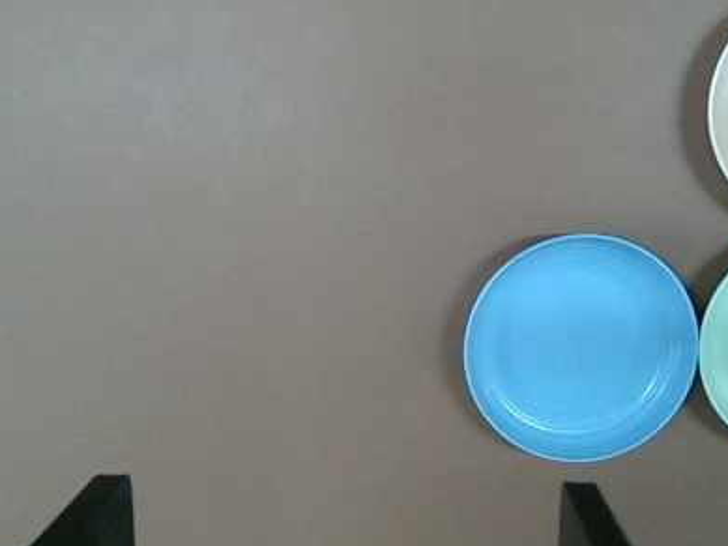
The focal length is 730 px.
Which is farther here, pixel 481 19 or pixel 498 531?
pixel 498 531

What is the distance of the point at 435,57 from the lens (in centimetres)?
59.3

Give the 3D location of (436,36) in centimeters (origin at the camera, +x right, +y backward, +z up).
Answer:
(6.0, -59.0, 19.6)

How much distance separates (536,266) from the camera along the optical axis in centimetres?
61.3

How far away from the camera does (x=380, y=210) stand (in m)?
0.618

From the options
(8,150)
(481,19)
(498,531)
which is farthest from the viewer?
(498,531)

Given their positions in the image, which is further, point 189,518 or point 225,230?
point 189,518

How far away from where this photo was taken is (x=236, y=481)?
0.668 m

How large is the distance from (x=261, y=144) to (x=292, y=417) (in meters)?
0.242

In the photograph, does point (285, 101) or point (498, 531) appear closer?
point (285, 101)

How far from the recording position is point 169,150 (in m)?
0.617

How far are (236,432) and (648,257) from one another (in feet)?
1.278

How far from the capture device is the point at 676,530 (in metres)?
0.656

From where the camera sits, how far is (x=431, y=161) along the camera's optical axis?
60.9cm

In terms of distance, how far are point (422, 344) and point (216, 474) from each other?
0.221 metres

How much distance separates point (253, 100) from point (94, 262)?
19.8 centimetres

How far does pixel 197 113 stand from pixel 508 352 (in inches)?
13.16

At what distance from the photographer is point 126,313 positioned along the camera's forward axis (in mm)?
645

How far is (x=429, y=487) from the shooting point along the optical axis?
2.167 ft

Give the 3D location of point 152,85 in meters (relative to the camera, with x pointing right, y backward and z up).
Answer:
(-0.177, -0.608, 0.158)

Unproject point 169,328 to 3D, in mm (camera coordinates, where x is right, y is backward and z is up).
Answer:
(-170, -645, -48)

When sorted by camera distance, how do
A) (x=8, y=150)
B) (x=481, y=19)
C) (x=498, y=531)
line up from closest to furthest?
(x=481, y=19)
(x=8, y=150)
(x=498, y=531)

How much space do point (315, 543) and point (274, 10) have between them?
1.550 feet
